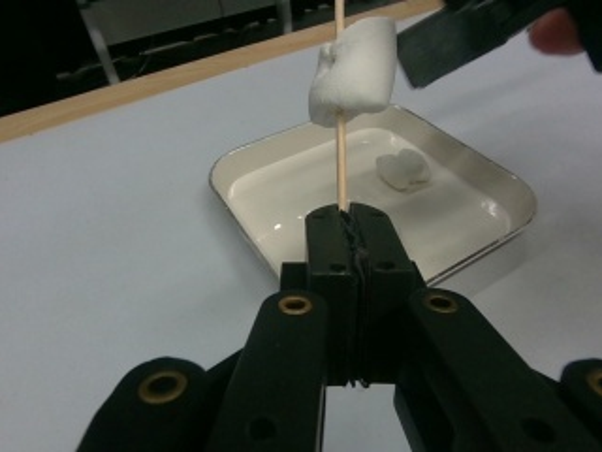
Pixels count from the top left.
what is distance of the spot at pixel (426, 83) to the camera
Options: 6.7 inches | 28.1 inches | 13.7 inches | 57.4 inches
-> 6.7 inches
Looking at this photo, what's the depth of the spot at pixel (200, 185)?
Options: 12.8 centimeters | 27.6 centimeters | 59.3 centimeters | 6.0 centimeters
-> 27.6 centimeters
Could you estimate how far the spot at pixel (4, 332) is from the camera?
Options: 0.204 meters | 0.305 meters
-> 0.204 meters
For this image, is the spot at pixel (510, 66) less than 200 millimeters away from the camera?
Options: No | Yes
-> No
